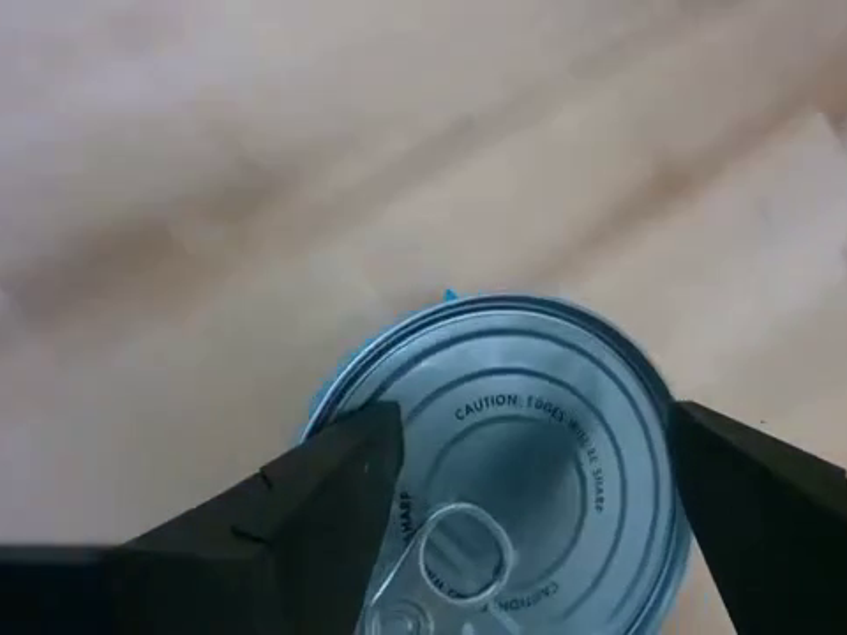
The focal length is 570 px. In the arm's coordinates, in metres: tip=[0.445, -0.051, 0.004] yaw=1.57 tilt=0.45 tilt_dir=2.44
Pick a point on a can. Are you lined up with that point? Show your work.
Can: at (505, 448)
Where the gripper would land: (530, 420)
Gap right in the image ≈ -0.004 m
Gap up in the image ≈ -0.006 m
Image right, in the arm's axes = (cos(yaw), sin(yaw)) = (cos(1.57), sin(1.57)) = (0.001, 1.000)
Image up, in the arm's axes = (-sin(yaw), cos(yaw)) = (-1.000, 0.001)
Move = gap right × image right + gap up × image up = -0.004 × (0.001, 1.000) + (-0.006) × (-1.000, 0.001) = (0.006, -0.004) m
New position = tip + move = (0.445, -0.051) + (0.006, -0.004) = (0.451, -0.055) m
Length of the move = √(0.006² + (-0.004)²) = 0.007 m
Lined up (within 0.02 m)? 0.007 < 0.02, so yes
